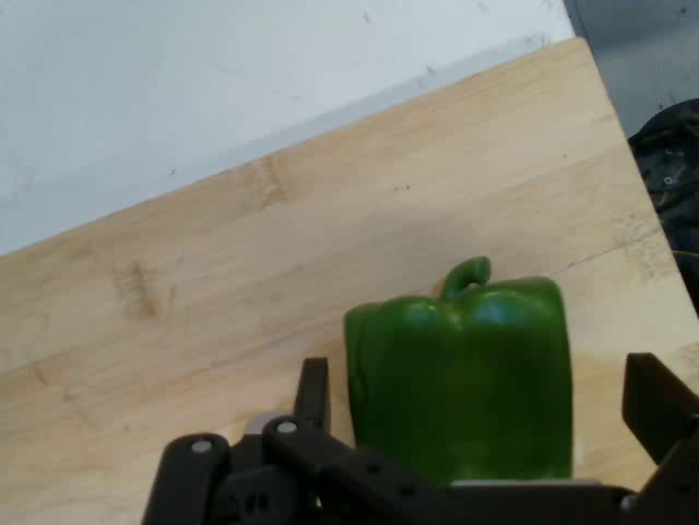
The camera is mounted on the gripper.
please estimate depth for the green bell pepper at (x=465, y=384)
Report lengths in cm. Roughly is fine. 18 cm
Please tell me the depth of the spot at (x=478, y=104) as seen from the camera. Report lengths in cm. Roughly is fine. 24 cm
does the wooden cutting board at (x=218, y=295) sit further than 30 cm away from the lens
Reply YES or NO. NO
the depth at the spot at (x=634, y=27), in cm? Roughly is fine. 95 cm
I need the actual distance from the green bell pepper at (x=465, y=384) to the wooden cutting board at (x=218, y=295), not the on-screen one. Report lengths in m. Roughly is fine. 0.10 m
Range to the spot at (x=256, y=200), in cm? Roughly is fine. 25 cm
